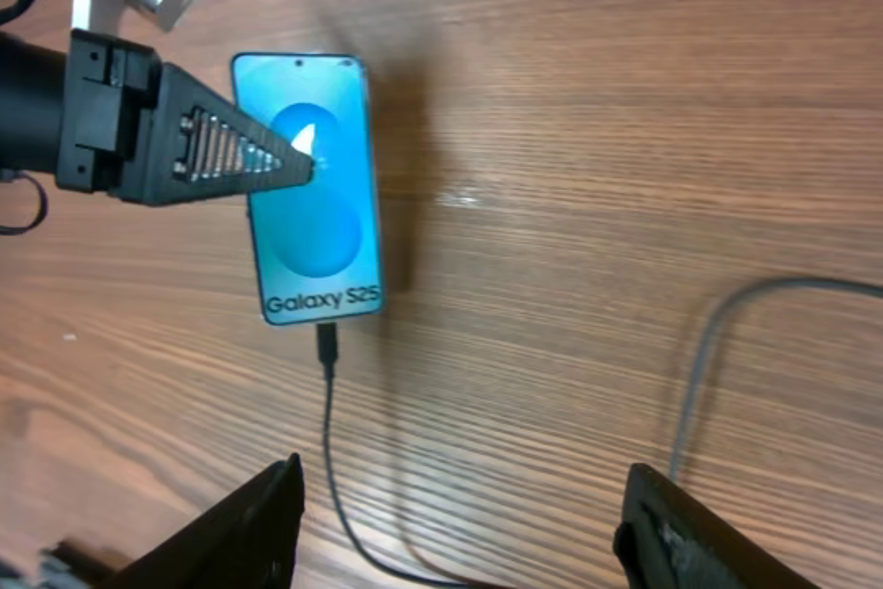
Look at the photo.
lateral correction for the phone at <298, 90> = Left
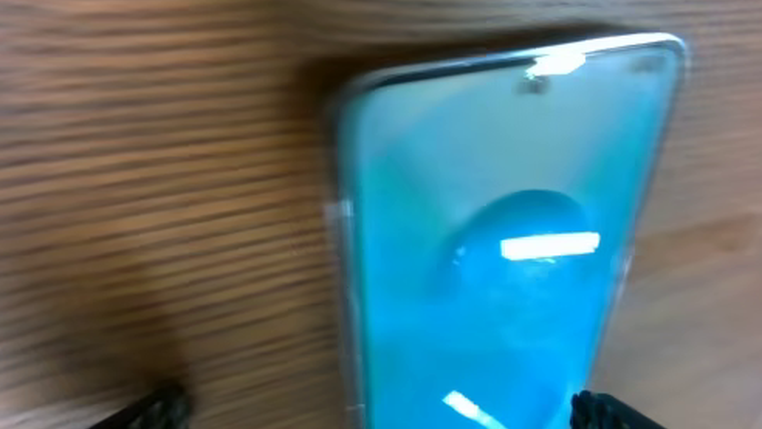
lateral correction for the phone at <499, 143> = Right
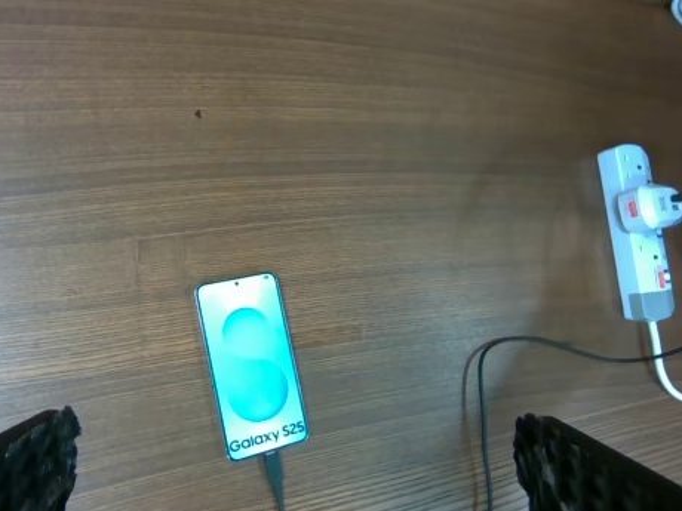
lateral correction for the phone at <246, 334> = Left
